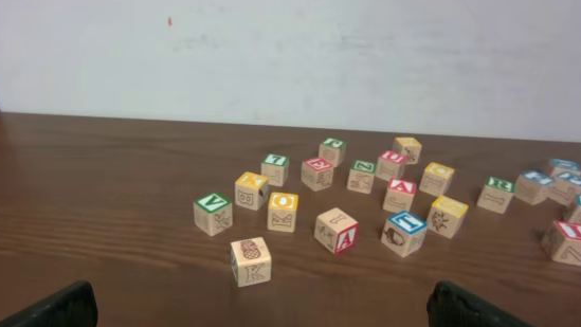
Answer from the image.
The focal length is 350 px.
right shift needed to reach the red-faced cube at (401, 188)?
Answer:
Yes.
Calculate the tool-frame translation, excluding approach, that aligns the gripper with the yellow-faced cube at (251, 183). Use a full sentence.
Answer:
The gripper should go 1.0 cm to the left and 10.5 cm down.
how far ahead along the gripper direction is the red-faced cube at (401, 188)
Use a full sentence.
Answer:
Along the gripper's pointing direction, the red-faced cube at (401, 188) lies ahead of the fingertips by 28.0 cm.
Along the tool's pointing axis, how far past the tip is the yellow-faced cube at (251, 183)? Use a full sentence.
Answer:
Depth-wise, along the approach, the yellow-faced cube at (251, 183) lies in front of the fingers by 28.3 cm.
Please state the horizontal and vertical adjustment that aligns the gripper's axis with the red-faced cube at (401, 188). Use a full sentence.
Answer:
It's 16.3 cm to the right and 11.0 cm down in the gripper's frame.
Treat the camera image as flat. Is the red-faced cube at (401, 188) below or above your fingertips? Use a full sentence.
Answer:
The red-faced cube at (401, 188) appears above the fingertips in the camera image.
